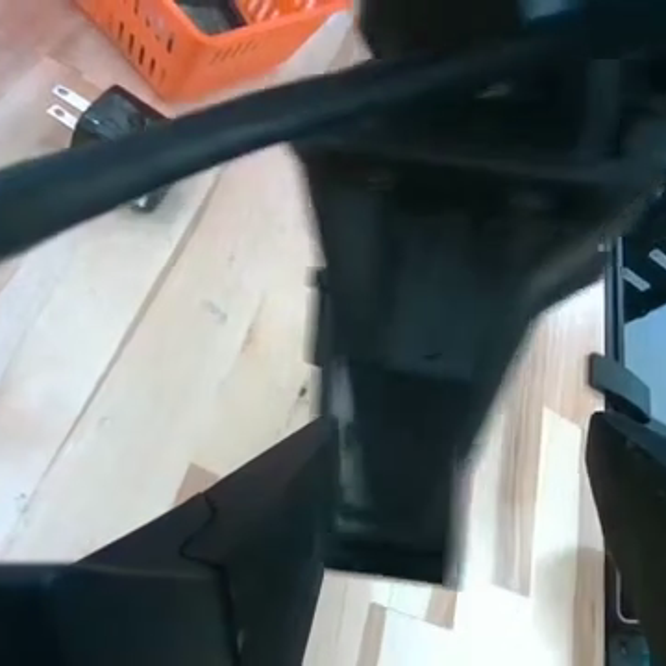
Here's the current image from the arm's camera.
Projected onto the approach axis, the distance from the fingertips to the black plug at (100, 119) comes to 6.0 in.
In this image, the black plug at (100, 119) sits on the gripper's left.
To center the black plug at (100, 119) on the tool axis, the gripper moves 5.3 in left and 2.2 in up.
